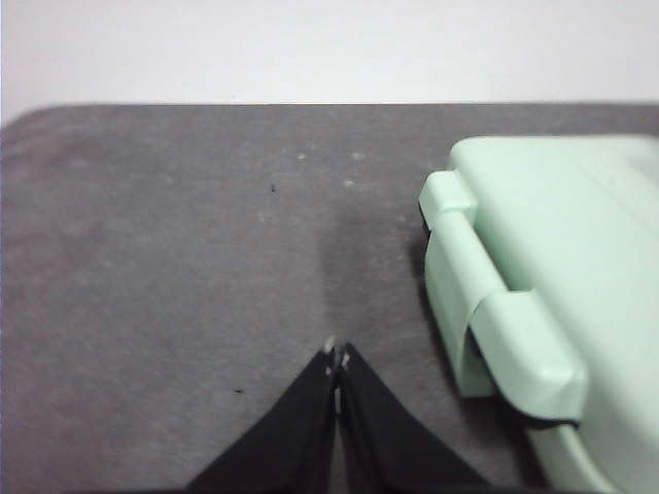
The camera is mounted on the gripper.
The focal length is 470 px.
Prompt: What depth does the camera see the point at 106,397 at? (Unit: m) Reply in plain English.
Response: The point at 106,397 appears at a camera distance of 0.246 meters.

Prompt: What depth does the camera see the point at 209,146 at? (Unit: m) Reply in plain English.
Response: The point at 209,146 appears at a camera distance of 0.538 meters.

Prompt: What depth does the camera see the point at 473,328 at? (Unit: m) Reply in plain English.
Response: The point at 473,328 appears at a camera distance of 0.210 meters.

